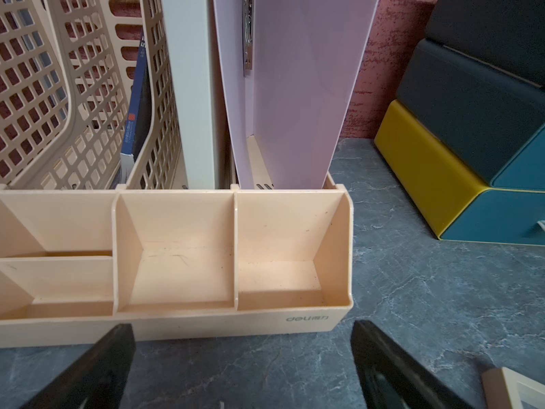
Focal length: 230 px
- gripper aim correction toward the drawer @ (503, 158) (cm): right: 24; up: 3
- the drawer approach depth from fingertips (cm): 14
